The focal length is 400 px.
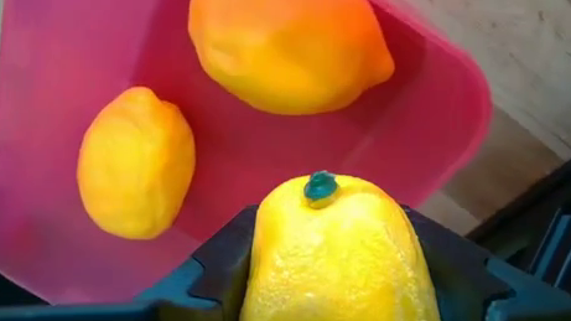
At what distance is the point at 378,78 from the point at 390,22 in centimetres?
2.9

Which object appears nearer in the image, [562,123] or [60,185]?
[562,123]

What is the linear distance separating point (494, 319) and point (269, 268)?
3.7 centimetres

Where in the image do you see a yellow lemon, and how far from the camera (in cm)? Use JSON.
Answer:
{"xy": [337, 272], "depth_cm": 7.0}

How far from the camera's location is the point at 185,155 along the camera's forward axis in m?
0.179

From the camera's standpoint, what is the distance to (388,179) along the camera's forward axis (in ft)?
0.593

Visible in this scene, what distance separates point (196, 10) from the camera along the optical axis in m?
0.125

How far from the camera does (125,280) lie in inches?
10.79

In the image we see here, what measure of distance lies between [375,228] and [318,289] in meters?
0.016

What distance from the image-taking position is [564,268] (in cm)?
13.0

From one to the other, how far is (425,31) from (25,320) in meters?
0.148

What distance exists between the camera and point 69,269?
285 mm

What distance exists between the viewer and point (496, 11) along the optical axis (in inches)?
5.39

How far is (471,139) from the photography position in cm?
16.2

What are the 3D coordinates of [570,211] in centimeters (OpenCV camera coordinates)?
(10.4, 1.9, 14.2)

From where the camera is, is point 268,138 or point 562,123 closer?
point 562,123

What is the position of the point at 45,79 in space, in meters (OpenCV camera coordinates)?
(-0.123, -0.041, 0.208)
